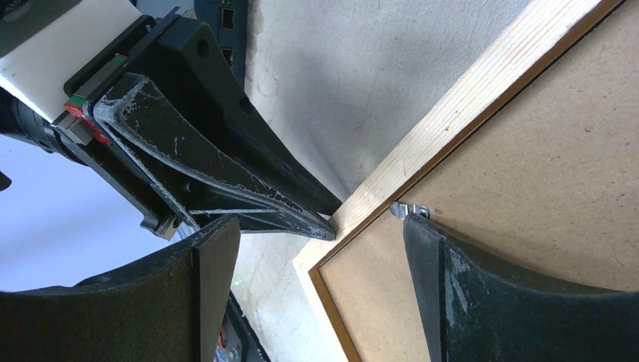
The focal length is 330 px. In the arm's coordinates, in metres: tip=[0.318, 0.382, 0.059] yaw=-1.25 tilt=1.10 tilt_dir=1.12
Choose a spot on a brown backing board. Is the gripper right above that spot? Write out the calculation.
Brown backing board: pixel (533, 190)
Going straight down, the gripper lands at: (365, 209)
Gap right in the image ≈ 0.071 m
Gap up in the image ≈ 0.023 m
Image right, in the arm's axes = (cos(yaw), sin(yaw)) = (cos(-1.25), sin(-1.25)) = (0.315, -0.949)
Image up, in the arm's axes = (-sin(yaw), cos(yaw)) = (0.949, 0.315)
Move = gap right × image right + gap up × image up = 0.071 × (0.315, -0.949) + 0.023 × (0.949, 0.315) = (0.044, -0.060) m
New position = tip + move = (0.318, 0.382) + (0.044, -0.060) = (0.362, 0.322) m
Length of the move = √(0.044² + (-0.060)²) = 0.074 m
Lined up (within 0.02 m)? 0.074 ≥ 0.02, so no
